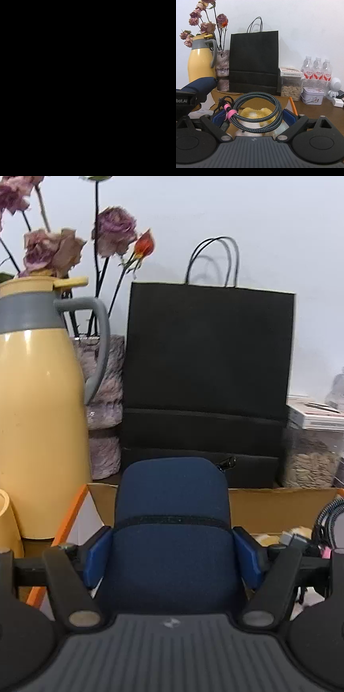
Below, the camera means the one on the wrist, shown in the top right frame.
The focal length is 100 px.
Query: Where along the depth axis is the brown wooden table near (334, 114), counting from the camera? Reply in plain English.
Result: Roughly 31.3 centimeters.
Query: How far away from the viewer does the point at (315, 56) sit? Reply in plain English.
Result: About 47.2 centimeters.
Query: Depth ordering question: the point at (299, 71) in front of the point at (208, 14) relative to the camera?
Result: yep
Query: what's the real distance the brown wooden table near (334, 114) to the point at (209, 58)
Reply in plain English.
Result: Roughly 60.0 centimeters in a straight line.
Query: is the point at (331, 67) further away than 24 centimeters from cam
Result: yep
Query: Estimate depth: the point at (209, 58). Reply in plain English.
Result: 37.0 centimeters from the camera.
